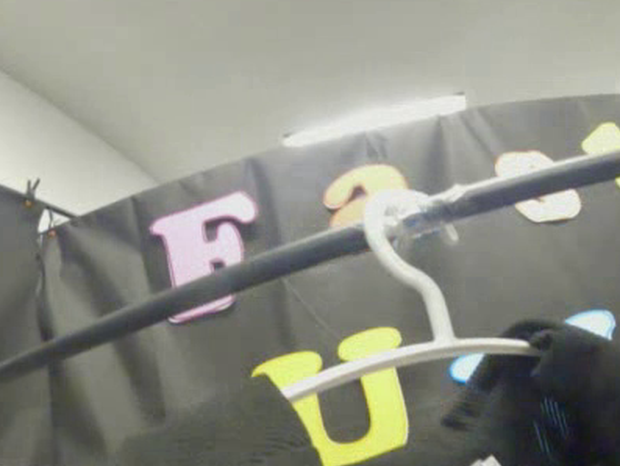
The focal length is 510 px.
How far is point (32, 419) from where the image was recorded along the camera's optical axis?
0.99 metres

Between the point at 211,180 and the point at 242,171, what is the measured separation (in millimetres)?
96

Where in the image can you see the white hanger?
[444, 340]

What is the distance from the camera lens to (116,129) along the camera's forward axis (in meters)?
2.69

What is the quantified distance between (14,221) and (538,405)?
4.936ft

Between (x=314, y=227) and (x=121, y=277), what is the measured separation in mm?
554

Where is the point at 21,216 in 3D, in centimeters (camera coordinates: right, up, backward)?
(-88.1, 11.0, -138.4)

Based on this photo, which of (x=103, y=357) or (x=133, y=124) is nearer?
(x=103, y=357)

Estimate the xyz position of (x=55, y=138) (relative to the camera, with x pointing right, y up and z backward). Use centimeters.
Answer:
(-118.3, 59.6, -218.7)

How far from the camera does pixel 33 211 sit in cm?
145.1

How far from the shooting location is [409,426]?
852 mm

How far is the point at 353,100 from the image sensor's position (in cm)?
284.9

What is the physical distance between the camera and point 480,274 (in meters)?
0.99

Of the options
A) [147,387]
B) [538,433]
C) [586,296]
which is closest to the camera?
[538,433]

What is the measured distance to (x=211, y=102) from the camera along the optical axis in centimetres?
269.5

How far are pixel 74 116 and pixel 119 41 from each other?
0.63 meters

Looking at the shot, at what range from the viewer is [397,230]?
0.870ft

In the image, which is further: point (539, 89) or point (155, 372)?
point (539, 89)
